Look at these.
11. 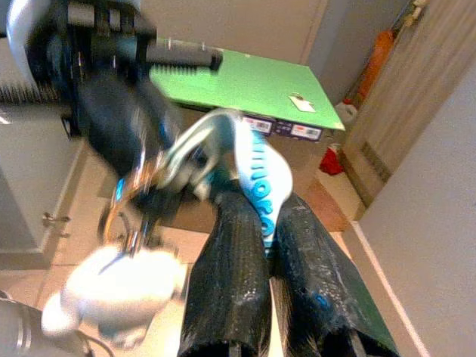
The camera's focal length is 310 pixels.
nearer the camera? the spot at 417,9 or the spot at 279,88 Closer: the spot at 279,88
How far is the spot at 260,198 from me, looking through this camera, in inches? Close to 3.0 inches.
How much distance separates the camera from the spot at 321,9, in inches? I'd estimate 53.9 inches.
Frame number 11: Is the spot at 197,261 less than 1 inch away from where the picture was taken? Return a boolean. false
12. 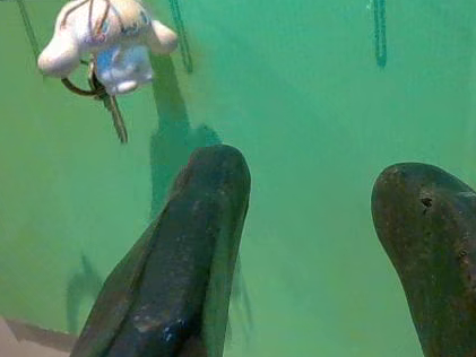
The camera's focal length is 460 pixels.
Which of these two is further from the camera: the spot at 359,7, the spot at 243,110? It would be the spot at 243,110.
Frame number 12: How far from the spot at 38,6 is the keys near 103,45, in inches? Around 3.1 inches, point to point.
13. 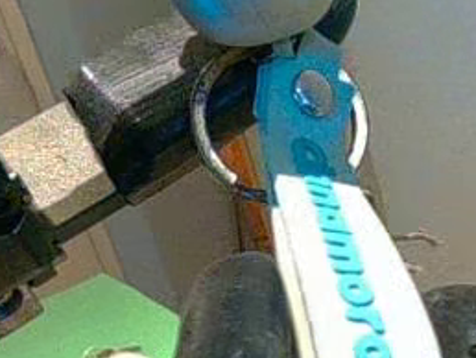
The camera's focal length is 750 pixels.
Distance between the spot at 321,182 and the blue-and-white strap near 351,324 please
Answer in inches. It's about 1.1 inches.
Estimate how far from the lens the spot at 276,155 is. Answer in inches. The camera is 4.2 inches from the spot at 276,155.
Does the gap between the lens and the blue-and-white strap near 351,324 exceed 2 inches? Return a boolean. true
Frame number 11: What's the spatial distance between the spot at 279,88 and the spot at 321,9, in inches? That's roughly 28.3 inches.
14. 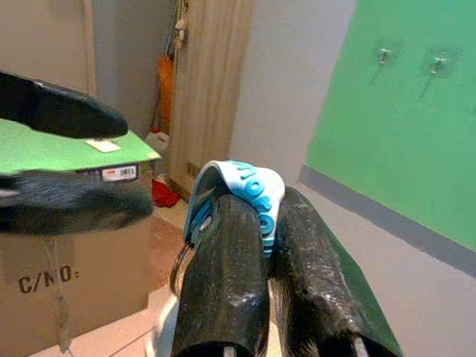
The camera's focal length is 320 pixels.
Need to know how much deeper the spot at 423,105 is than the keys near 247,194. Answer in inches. About 21.4 inches.
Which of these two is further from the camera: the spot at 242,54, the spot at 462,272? The spot at 242,54 is the more distant one.
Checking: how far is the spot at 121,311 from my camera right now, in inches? Roughly 37.0 inches from the viewpoint.
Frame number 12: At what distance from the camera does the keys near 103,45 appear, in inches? Close to 6.4 inches.
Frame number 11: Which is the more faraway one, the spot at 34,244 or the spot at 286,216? My answer is the spot at 34,244.
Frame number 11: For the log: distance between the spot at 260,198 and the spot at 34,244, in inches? It's about 39.6 inches.
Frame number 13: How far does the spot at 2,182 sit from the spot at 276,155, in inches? About 1.6 inches.
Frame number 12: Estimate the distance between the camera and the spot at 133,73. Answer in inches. Around 6.9 inches.
